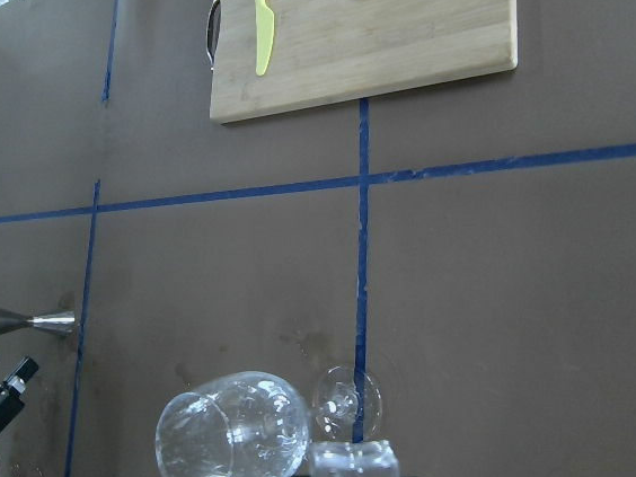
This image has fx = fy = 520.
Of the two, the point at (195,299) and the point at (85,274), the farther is the point at (85,274).
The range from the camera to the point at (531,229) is 41.6 cm.
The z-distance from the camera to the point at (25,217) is 78.7 cm.
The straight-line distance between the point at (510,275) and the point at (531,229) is 4.0 cm.
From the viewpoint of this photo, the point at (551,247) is 40.7 cm away.
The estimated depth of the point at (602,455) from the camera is 37.2 cm.
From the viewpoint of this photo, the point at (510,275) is 42.0 cm away.
